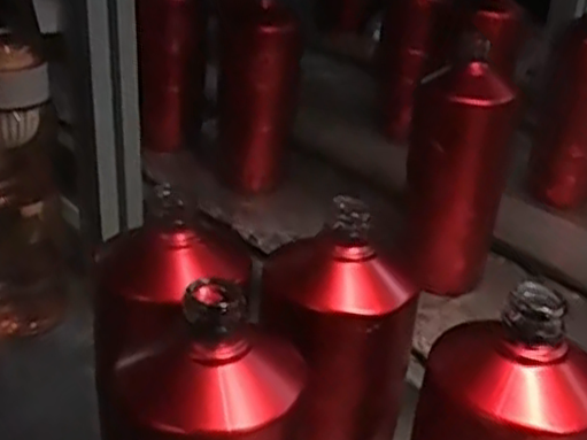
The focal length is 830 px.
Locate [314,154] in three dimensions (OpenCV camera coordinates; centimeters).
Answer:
(2.4, -7.6, 96.3)

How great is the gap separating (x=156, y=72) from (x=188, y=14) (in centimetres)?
8.3

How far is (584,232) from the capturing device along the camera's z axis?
95.3cm

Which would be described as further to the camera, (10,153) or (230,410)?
(10,153)

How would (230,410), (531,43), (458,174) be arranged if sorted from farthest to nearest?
1. (531,43)
2. (458,174)
3. (230,410)

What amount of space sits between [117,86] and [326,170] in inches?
13.29

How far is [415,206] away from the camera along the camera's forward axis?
0.69 m

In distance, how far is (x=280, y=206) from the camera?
932mm

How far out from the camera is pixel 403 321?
1.497ft

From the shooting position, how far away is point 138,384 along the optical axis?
1.202 feet

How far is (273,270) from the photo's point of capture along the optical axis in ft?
1.44

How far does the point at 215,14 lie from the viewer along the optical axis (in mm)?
1021

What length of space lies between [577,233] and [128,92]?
0.54 meters

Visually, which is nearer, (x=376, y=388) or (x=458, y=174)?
(x=376, y=388)

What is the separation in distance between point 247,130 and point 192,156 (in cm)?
16.1

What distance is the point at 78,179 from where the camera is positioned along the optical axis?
30.98 inches

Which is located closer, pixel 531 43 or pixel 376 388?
pixel 376 388

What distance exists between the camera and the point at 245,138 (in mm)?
910

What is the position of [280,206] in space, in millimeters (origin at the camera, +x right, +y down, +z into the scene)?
(-14, -15, 932)

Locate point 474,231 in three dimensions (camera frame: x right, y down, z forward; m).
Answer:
(0.159, 0.010, 0.724)

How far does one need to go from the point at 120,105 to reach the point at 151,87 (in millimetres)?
286

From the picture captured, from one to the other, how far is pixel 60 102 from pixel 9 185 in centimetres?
8.3

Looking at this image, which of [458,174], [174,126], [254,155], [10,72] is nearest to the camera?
[10,72]
